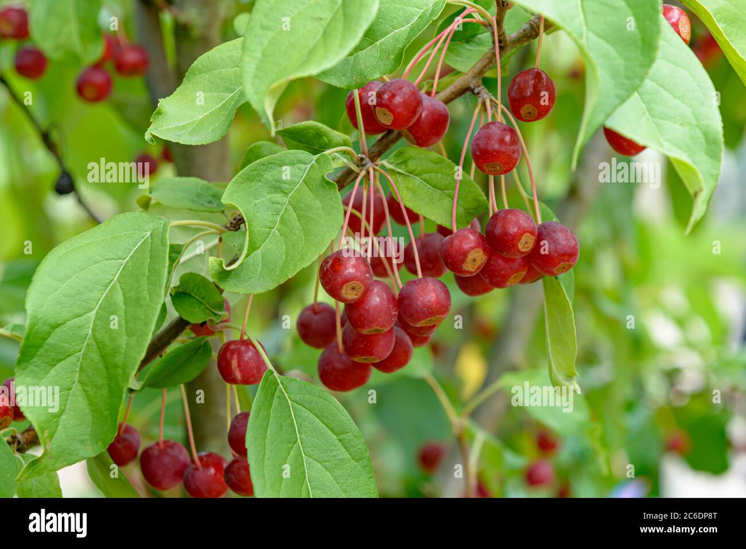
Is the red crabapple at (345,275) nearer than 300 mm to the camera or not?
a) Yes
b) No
a)
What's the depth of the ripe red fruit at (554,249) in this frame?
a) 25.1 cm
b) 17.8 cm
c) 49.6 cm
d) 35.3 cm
a)
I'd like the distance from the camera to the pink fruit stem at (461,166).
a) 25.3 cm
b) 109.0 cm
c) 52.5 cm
a)
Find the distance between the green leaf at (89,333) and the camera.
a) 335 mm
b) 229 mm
b)
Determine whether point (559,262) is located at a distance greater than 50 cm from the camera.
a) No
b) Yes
a)
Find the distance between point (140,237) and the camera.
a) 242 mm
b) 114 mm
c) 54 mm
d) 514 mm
a)
